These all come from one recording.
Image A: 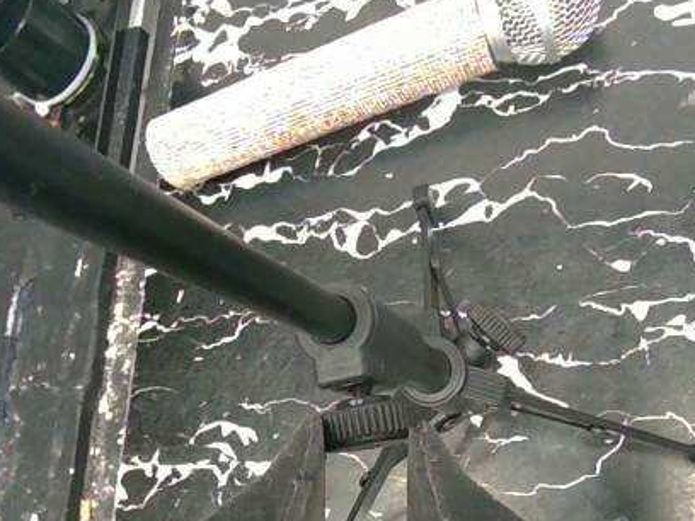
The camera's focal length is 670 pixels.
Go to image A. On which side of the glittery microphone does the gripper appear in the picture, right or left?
left
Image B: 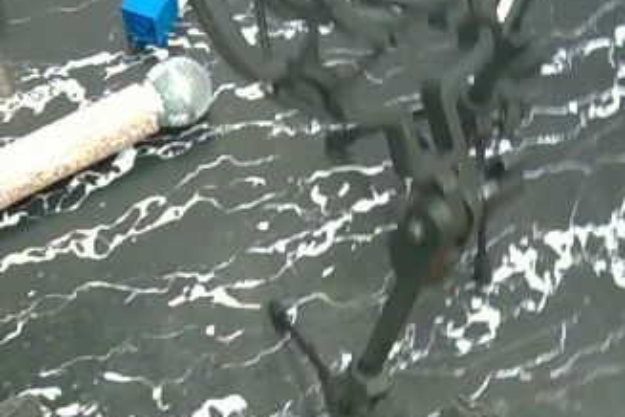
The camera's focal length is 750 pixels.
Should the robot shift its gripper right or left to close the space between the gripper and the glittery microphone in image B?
left
